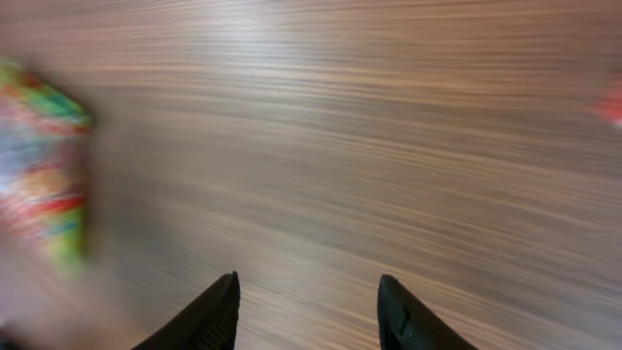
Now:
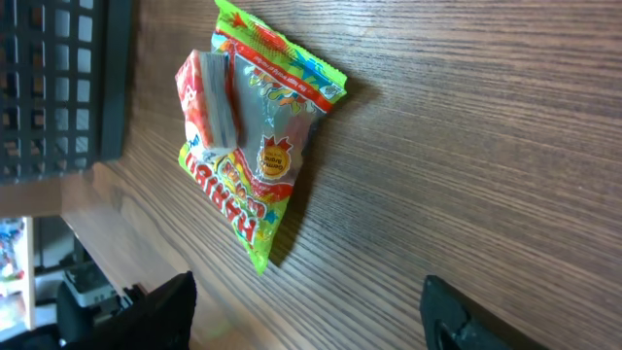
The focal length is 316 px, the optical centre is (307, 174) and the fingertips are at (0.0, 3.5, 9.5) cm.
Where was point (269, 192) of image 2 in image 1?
[54, 206]
